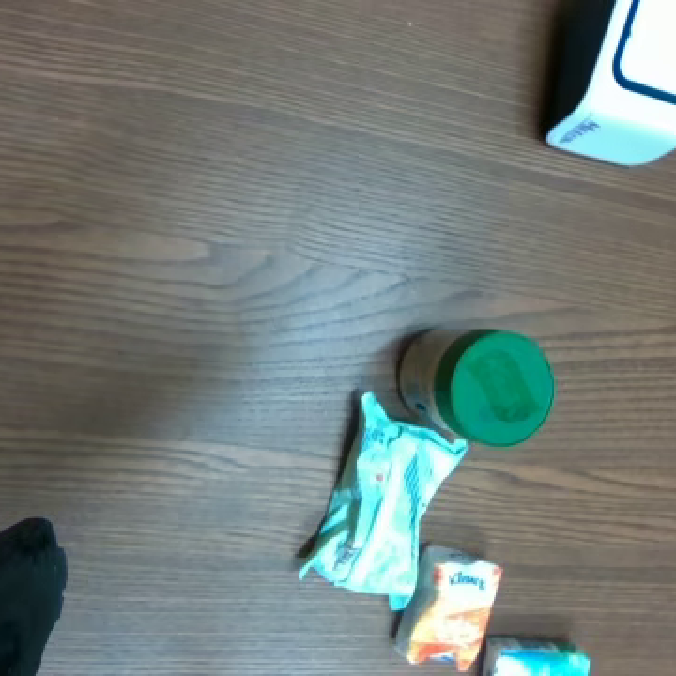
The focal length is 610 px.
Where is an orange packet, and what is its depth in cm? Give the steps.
Position in the image: (444, 622)
Edges: (412, 599), (487, 624)
Size in the image = √((487 − 412)² + (624 − 599)²) = 79 px
True size ≈ 5.3 cm
Distance = focal length × true size ÷ size in the image = 610 × 5.3 ÷ 79 = 40.9 cm
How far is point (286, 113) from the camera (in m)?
0.386
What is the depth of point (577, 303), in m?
0.449
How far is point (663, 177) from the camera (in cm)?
46.7
